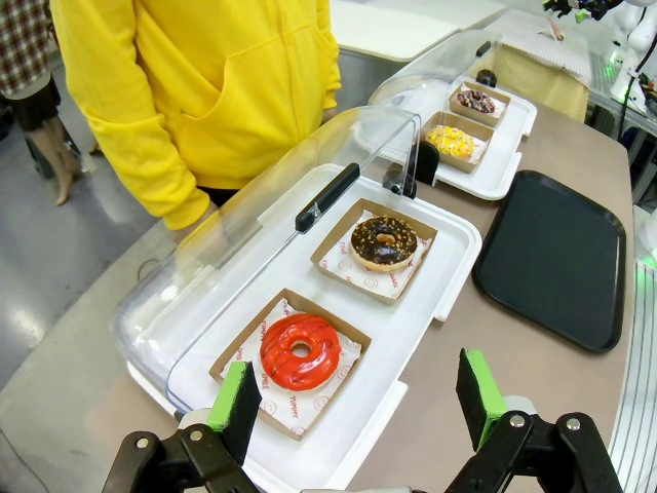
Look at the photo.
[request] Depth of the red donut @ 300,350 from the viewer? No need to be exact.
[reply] 41cm.
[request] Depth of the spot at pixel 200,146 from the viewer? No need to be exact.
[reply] 54cm.
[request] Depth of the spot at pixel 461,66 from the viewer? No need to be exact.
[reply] 56cm.
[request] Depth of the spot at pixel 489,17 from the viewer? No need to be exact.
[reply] 145cm.
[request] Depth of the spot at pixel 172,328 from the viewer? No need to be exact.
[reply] 45cm.
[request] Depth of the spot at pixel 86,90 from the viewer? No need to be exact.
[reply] 38cm.
